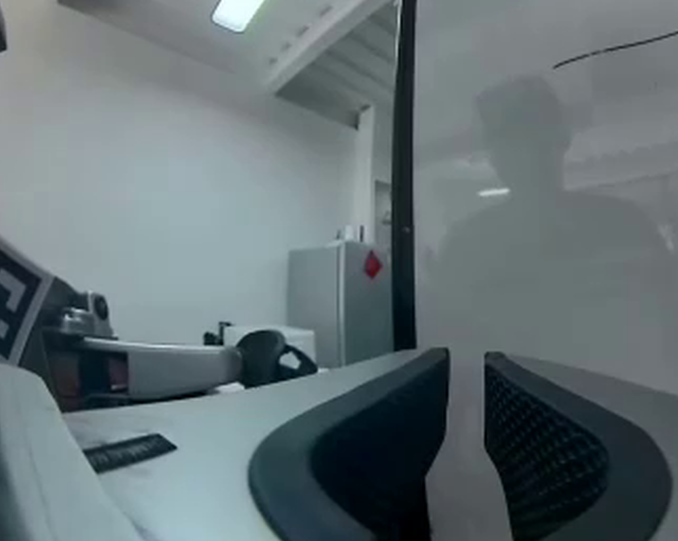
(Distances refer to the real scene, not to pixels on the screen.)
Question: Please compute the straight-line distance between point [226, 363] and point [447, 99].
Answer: about 0.8 feet

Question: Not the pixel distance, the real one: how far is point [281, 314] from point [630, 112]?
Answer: about 8.6 feet

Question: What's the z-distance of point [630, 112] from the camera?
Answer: about 0.4 feet

